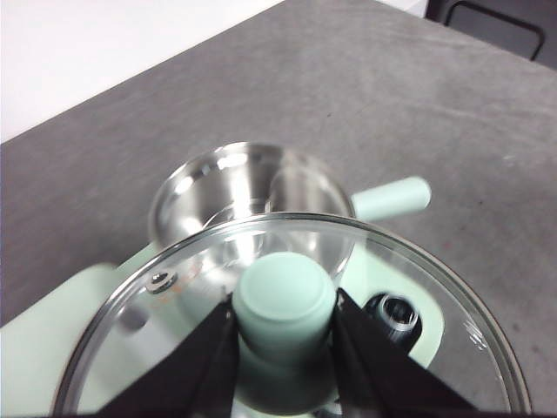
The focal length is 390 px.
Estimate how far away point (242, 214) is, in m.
0.368
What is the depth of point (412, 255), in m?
0.176
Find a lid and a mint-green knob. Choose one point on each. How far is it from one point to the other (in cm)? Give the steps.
Lid: pixel (151, 324), depth ≈ 16.9 cm
Mint-green knob: pixel (285, 296), depth ≈ 10.6 cm
Offset in the image plane ≈ 6.2 cm
Depth offset = 16.9 − 10.6 = 6.3 cm
Total distance = √(offset in the image plane² + depth offset²) = √(6.2² + 6.3²) = 8.8 cm
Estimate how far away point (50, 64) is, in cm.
52.8
